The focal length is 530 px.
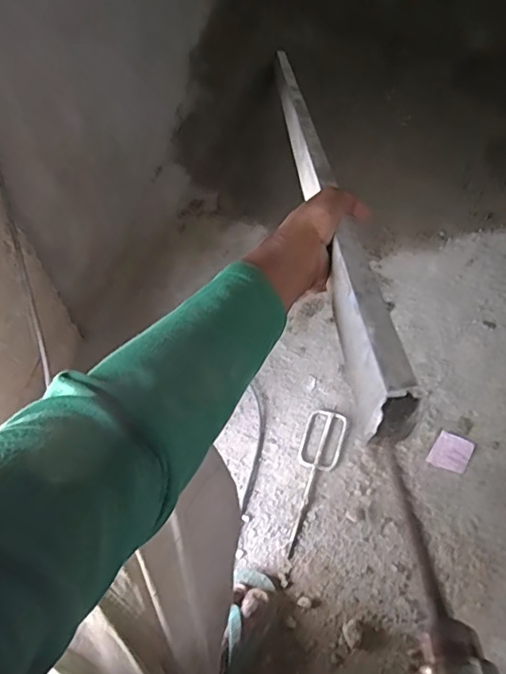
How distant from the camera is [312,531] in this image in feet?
2.533

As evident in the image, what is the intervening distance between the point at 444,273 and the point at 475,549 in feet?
1.727

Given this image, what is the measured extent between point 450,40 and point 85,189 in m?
1.191

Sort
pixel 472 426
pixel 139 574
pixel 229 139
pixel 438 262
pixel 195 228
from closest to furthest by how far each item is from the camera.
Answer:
pixel 139 574
pixel 472 426
pixel 438 262
pixel 195 228
pixel 229 139

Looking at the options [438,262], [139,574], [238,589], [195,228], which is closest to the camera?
[139,574]

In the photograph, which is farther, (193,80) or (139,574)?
(193,80)

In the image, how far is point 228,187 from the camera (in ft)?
4.098

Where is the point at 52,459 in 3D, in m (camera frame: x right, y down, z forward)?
(-0.093, 0.057, 0.245)

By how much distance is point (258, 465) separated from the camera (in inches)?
32.92

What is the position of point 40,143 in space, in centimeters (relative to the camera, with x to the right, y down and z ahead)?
(-35.0, -31.9, 86.8)

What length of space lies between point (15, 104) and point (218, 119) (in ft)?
2.358

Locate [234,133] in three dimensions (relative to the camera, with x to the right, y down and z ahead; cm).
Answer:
(-4.8, -52.2, 135.7)

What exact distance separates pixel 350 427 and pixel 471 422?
19.6cm

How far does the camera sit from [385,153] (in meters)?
1.282

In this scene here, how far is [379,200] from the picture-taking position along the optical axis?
1166mm

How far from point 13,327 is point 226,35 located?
4.468 ft

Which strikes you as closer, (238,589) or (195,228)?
(238,589)

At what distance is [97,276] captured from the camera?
1.070m

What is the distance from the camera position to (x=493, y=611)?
0.694m

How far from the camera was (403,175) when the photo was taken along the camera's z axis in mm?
1224

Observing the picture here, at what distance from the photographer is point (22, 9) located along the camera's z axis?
2.446 feet

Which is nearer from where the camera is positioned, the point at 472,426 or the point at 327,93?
the point at 472,426

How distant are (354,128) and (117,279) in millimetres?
715
